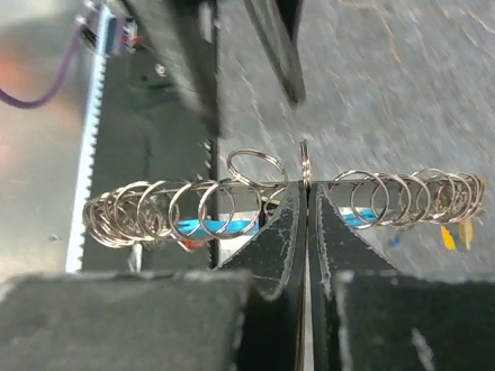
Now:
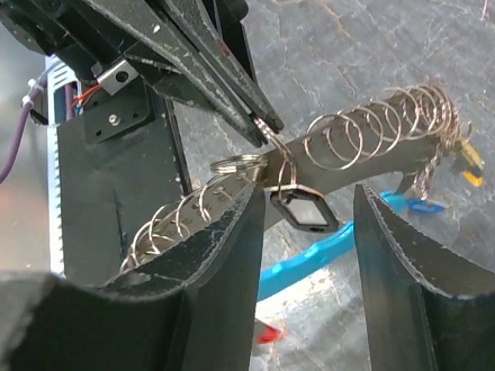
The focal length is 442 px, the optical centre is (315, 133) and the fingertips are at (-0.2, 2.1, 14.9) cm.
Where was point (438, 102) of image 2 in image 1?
[473, 198]
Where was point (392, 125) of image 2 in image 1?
[419, 205]
